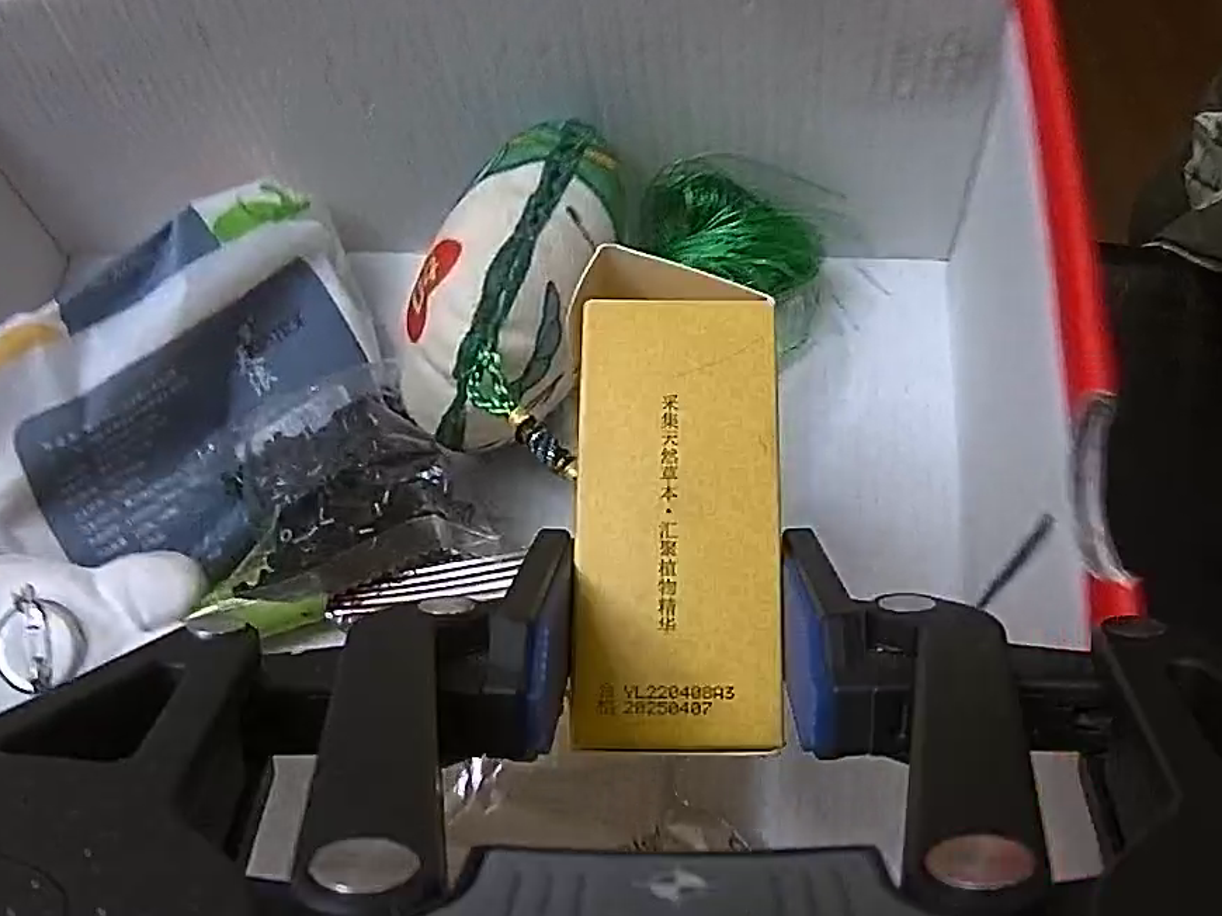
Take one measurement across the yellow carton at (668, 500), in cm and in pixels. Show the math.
Physical size ≈ 2.6 cm
Edges: (575, 499), (780, 503)
Size in pixels = √((780 − 575)² + (503 − 499)²) = 205 px
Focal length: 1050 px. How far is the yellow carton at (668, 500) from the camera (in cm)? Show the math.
Distance = focal length × physical size ÷ size in pixels = 1050 × 2.6 ÷ 205 = 13.3 cm
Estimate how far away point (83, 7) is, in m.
0.210
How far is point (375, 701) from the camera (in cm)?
7.8
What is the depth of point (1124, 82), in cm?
126.3
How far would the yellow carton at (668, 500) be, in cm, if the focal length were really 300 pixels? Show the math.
Distance = focal length × physical size ÷ size in pixels = 300 × 2.6 ÷ 205 = 3.8 cm
